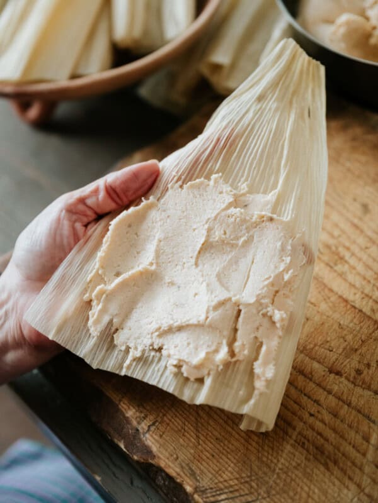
Distance of the corn husk near x=256, y=159 from the lens?
(A) 19.7 centimetres
(B) 38.2 centimetres
-> (B)
Width across the masa dough near x=197, y=278, please.
(A) 10.8 centimetres
(B) 22.7 centimetres
-> (A)
distance from camera to the masa dough near x=197, y=278?
(A) 20.3 centimetres
(B) 35.7 centimetres
-> (B)
